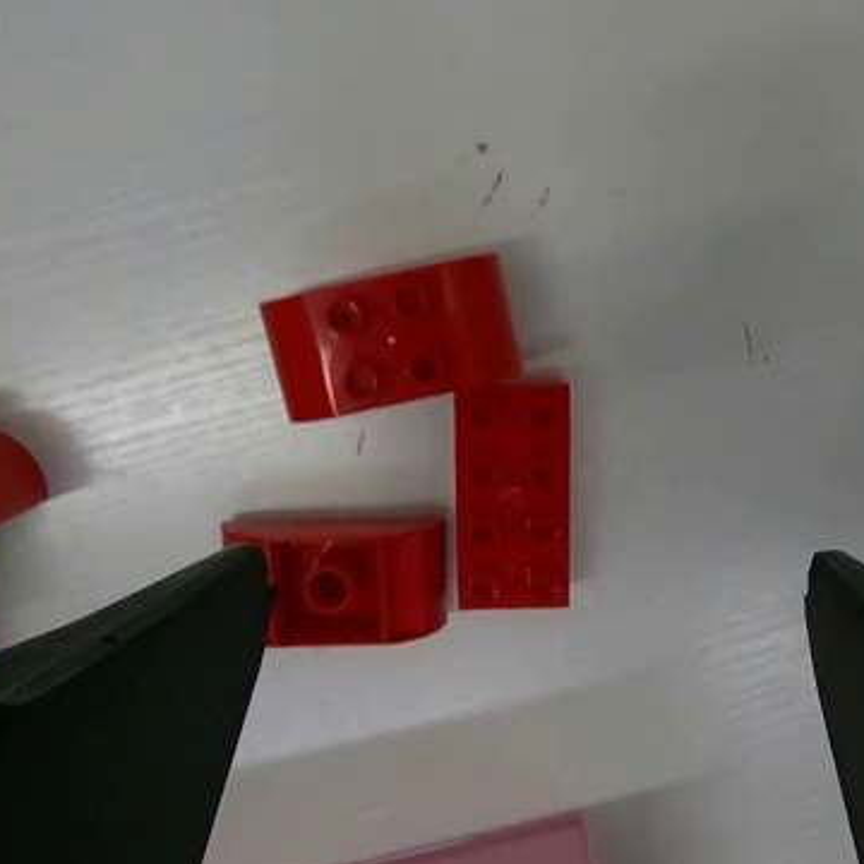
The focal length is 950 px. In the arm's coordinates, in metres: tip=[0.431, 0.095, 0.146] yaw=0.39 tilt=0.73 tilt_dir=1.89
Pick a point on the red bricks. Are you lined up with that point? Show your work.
Red bricks: at (512, 493)
Spot straight below the gripper: (529, 462)
Error right in the picture ≈ -0.006 m
Error up in the picture ≈ -0.008 m
Picture right, in the arm's axes = (cos(yaw), sin(yaw)) = (cos(0.39), sin(0.39)) = (0.925, 0.380)
Picture up, in the arm's axes = (-sin(yaw), cos(yaw)) = (-0.380, 0.925)
Move = error right × picture right + error up × picture up = -0.006 × (0.925, 0.380) + (-0.008) × (-0.380, 0.925) = (-0.003, -0.010) m
Target = tip + move = (0.431, 0.095) + (-0.003, -0.010) = (0.428, 0.085) m
Distance to move = √((-0.003)² + (-0.010)²) = 0.010 m
Lined up (within 0.02 m)? 0.010 < 0.02, so yes
